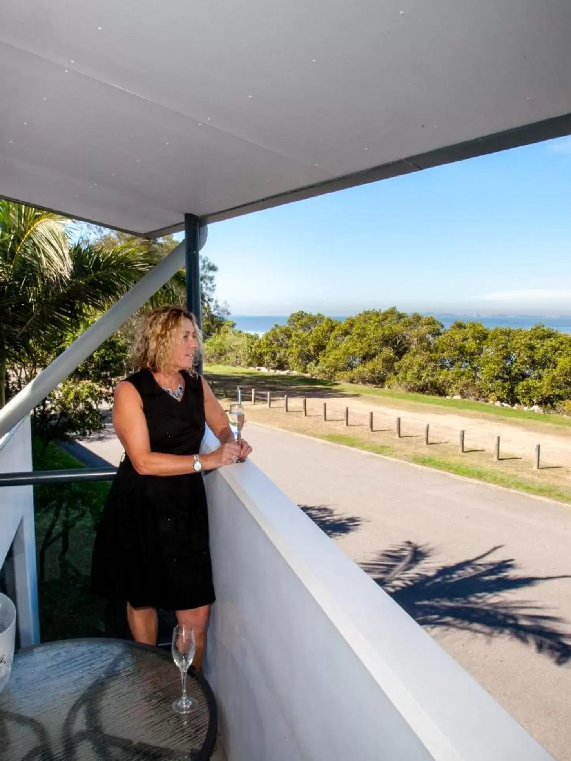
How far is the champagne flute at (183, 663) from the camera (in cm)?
178.2
